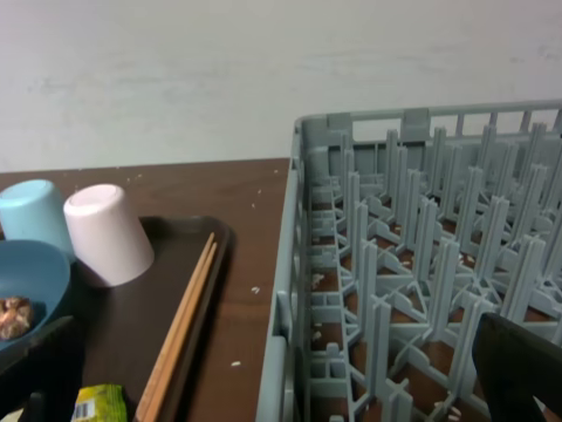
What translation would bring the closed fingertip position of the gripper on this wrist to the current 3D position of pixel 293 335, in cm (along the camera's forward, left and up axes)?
(9.9, -0.6, -2.9)

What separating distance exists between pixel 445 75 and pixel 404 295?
1.199 feet

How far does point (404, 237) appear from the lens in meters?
0.38

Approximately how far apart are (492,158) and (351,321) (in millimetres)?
274

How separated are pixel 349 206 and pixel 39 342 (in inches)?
14.13

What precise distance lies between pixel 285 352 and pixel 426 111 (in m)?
0.37

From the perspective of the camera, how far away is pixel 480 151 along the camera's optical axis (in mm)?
420

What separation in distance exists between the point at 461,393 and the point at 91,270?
331 millimetres

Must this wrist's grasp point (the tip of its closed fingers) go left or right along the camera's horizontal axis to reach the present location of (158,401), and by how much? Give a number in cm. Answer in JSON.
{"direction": "left", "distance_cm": 8.3}

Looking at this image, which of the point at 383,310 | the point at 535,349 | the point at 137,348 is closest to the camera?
the point at 535,349

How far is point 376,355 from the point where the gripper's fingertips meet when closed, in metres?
0.15

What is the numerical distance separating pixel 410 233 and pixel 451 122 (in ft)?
0.68

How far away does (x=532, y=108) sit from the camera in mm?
430

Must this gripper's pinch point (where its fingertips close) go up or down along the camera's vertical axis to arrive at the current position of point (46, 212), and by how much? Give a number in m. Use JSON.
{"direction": "up", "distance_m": 0.033}

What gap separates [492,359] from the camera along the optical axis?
8.1 centimetres

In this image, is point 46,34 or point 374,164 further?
point 46,34

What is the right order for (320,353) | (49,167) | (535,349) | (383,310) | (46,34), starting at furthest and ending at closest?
(49,167) → (46,34) → (320,353) → (383,310) → (535,349)

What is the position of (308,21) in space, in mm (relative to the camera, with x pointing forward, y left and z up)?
(512, -37, 256)

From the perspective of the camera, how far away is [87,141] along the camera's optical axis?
627 millimetres

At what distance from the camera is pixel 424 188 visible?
1.503 feet

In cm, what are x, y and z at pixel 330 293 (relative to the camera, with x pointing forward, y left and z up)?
(31.5, -4.1, -6.8)

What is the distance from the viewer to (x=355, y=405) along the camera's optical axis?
23.4 cm

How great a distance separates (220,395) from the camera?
26.5 centimetres

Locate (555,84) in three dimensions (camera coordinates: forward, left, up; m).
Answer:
(0.519, -0.380, 0.174)

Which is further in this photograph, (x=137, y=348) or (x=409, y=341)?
(x=137, y=348)

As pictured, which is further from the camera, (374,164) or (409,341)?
(374,164)

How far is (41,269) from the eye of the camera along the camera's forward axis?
36.0 centimetres
